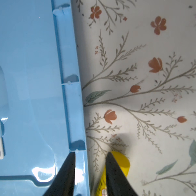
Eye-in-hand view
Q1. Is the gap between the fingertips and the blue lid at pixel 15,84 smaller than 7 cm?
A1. no

